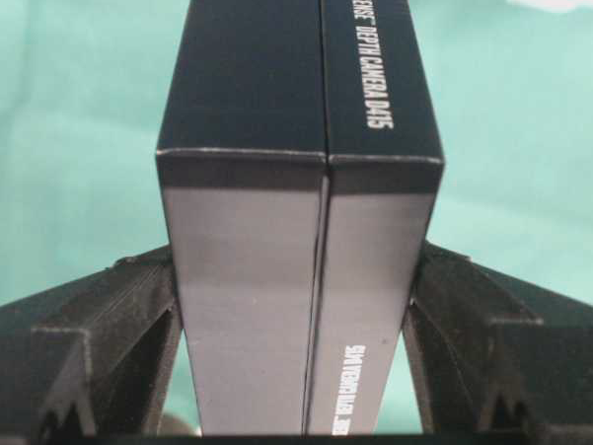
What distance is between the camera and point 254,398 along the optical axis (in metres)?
0.16

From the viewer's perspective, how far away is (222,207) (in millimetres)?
107

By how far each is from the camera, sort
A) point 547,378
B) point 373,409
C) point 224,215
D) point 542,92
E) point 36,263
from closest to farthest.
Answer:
1. point 547,378
2. point 224,215
3. point 373,409
4. point 542,92
5. point 36,263

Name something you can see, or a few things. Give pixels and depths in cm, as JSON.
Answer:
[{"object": "black box", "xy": [280, 100], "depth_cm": 10.8}]

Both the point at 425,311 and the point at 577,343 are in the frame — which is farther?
the point at 425,311

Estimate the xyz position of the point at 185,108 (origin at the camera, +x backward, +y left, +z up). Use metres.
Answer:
(-0.106, 0.018, 0.019)

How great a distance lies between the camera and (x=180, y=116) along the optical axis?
0.342 feet

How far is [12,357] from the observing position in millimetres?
84

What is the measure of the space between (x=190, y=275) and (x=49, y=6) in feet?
1.23

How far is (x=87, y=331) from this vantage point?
0.10 meters

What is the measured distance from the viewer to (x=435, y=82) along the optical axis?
42.9 centimetres

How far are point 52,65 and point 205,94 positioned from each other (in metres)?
0.38

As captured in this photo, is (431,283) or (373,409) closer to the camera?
(431,283)

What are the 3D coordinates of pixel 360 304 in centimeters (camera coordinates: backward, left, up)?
(-13.0, -1.3, -1.7)

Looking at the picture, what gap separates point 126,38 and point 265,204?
1.197ft

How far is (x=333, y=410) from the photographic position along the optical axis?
0.524ft

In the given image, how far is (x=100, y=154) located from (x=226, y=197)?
37.9 centimetres

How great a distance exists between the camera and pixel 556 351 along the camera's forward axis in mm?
83
